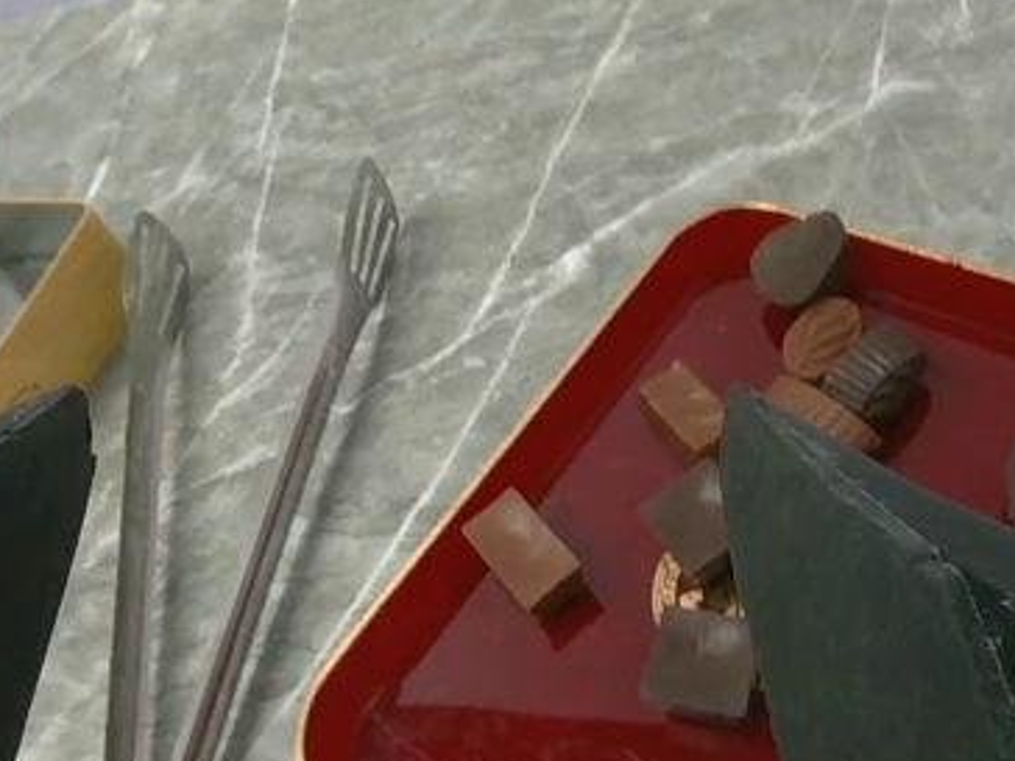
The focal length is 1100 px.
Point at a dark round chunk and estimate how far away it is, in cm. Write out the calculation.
Location: (796, 263)
Endpoints: (754, 283), (846, 242)
Apparent span = √((846 - 754)² + (283 - 242)²) = 101 px
Real span ≈ 3.1 cm
Distance = focal length · real span / apparent span = 1100 · 3.1 / 101 = 33.8 cm
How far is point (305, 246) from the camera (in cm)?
48.3
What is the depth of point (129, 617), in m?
0.38
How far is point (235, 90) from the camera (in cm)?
58.6
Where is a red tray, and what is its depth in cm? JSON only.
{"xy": [486, 751], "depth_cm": 30.8}
